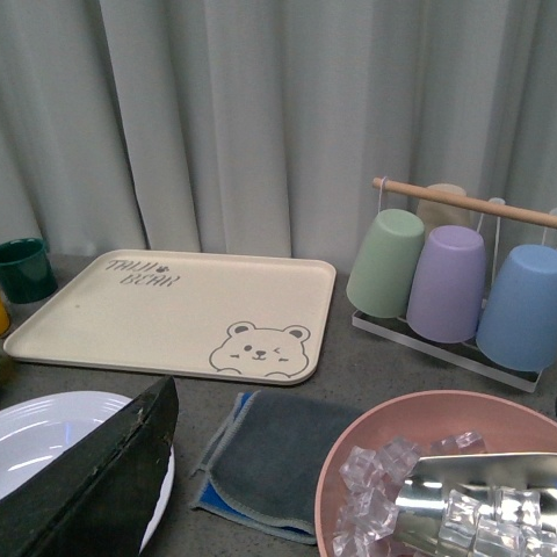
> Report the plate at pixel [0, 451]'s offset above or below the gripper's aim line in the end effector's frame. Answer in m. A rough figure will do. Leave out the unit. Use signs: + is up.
-0.26
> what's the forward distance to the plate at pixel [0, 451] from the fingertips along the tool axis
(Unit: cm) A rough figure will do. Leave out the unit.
19
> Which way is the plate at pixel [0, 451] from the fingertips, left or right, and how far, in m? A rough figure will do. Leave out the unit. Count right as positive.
-0.29
